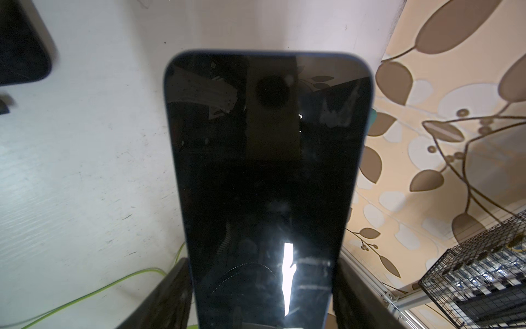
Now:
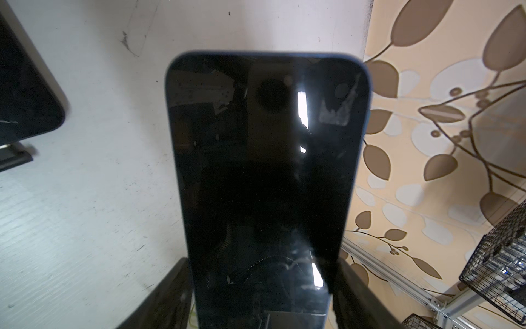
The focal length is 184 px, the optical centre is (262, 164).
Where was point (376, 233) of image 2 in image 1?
[353, 228]
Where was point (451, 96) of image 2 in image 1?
[457, 116]
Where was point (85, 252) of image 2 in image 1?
[67, 216]
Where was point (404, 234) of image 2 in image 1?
[378, 234]
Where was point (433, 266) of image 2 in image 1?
[396, 266]
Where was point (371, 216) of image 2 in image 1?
[352, 213]
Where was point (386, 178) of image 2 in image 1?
[374, 181]
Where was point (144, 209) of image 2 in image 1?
[134, 180]
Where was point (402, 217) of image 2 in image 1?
[379, 219]
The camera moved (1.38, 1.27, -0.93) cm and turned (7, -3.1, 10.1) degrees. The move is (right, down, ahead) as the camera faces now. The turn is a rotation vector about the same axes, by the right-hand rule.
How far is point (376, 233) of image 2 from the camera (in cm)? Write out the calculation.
Same point in image 1: (353, 228)
Lens distortion: small
With the camera's turn undone = (353, 228) rotated by (-7, 3.1, -10.1) degrees = (383, 237)
Parallax in x = 383 − 376 = 7 px, too small to triangulate
Estimated depth ≈ 68.3 cm
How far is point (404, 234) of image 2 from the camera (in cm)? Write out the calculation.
Same point in image 1: (378, 234)
Lens distortion: small
With the camera's turn undone = (378, 234) rotated by (-7, 3.1, -10.1) degrees = (413, 239)
Parallax in x = 413 − 404 = 9 px, too small to triangulate
Estimated depth ≈ 60.0 cm
